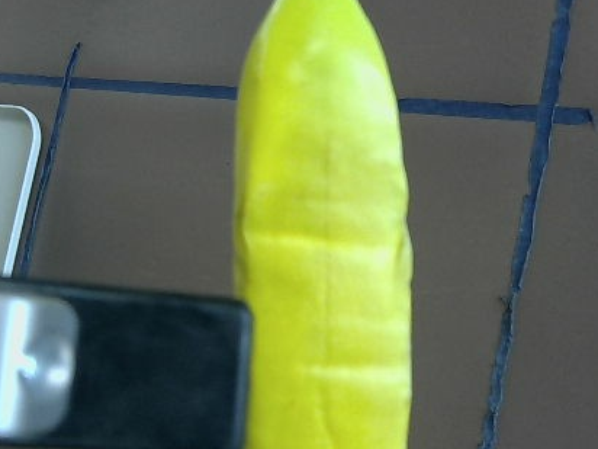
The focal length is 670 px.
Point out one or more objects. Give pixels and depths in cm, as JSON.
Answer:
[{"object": "banana", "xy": [324, 308], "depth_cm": 12.1}]

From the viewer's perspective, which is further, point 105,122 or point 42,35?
point 42,35

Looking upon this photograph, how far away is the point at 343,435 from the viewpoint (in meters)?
0.12

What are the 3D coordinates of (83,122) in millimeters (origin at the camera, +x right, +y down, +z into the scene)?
(-186, -88, 565)

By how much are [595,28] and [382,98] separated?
0.32 meters

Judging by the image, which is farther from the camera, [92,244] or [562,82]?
[92,244]

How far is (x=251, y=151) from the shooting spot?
4.98 inches

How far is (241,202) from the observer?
127 millimetres

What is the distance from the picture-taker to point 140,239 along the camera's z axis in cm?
52.0

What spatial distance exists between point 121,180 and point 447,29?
276 mm

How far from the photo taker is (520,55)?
1.337ft

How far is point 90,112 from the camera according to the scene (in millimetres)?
562

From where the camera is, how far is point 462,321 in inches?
15.87

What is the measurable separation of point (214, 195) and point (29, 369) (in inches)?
14.94

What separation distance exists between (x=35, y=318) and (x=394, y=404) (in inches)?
2.59

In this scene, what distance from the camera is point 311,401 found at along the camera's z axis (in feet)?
0.40

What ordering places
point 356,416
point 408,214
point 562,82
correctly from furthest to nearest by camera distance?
1. point 408,214
2. point 562,82
3. point 356,416

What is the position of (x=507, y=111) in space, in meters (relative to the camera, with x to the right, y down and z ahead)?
(0.123, -0.068, 0.407)
